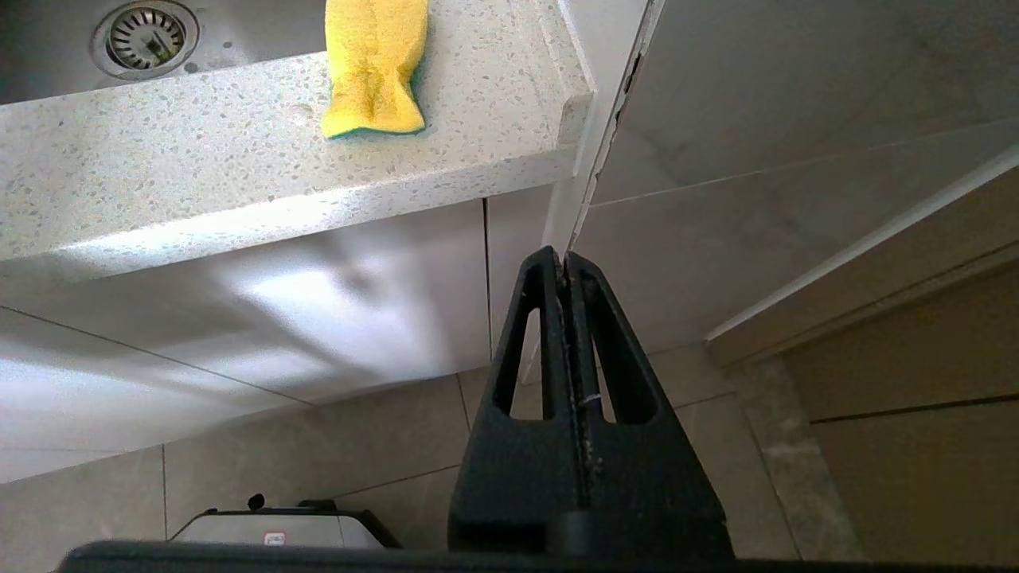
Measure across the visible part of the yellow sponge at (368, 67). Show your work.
True span: about 5.0 cm
Edges: (329, 67), (414, 69)
Apparent span = sqrt((414 - 329)^2 + (69 - 67)^2) = 85 px
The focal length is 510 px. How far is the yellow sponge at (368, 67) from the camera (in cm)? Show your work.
Depth = focal length * true span / apparent span = 510 * 5.0 / 85 = 30.0 cm
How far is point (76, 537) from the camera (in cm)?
106.0
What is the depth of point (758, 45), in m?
0.235
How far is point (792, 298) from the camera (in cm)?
92.5
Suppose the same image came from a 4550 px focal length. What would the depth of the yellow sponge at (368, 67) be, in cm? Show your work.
Depth = focal length * true span / apparent span = 4550 * 5.0 / 85 = 267.6 cm
